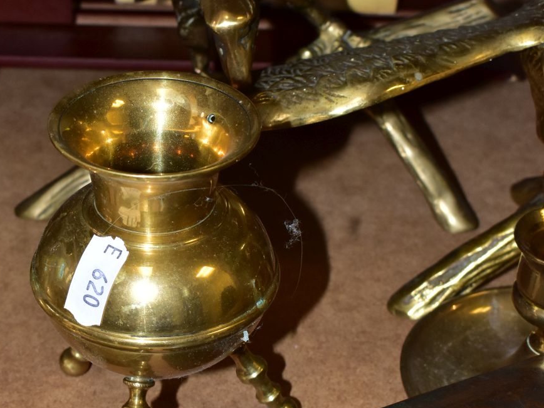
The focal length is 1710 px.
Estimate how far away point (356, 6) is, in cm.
86.2
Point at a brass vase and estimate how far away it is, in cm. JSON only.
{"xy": [163, 244], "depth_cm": 57.5}
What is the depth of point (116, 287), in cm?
57.1
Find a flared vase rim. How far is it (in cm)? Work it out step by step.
Pixel: (156, 78)
Edge pixels: (48, 127), (260, 125)
Apparent size = sqrt((260 - 48)^2 + (127 - 125)^2) = 212 px
True size ≈ 7.1 cm
Depth = focal length * true size / apparent size = 1710 * 7.1 / 212 = 57.3 cm
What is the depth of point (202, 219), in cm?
58.5
